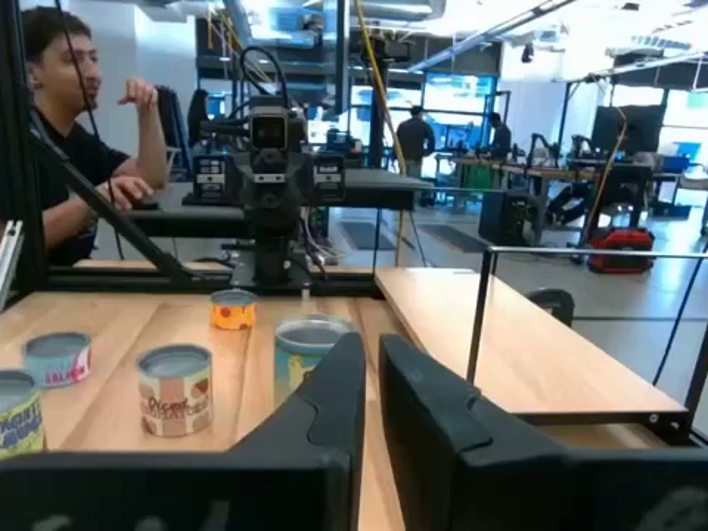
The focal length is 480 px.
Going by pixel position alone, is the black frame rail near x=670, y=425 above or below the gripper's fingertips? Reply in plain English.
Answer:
In the photo, the black frame rail near x=670, y=425 is below the gripper's fingertips.
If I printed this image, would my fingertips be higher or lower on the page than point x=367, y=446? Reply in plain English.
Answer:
The fingertips are higher in the image.
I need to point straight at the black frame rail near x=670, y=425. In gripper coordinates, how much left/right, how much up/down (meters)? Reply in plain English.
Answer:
To center the black frame rail near x=670, y=425 on the tool axis, the gripper moves 0.275 m to the right and 0.209 m down.
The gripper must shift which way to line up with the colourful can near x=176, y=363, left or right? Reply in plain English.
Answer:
The colourful can near x=176, y=363 is positioned to the gripper's left.
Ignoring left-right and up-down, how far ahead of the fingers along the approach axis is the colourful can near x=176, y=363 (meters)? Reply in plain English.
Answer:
Depth-wise, along the approach, the colourful can near x=176, y=363 lies in front of the fingers by 0.263 m.
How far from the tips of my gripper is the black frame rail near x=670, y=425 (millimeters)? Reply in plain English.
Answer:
The black frame rail near x=670, y=425 is located 417 mm from the end effector's fingertips.
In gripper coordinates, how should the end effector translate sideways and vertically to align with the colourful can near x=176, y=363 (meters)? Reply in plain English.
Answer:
To center the colourful can near x=176, y=363 on the tool axis, the gripper moves 0.147 m to the left and 0.167 m down.
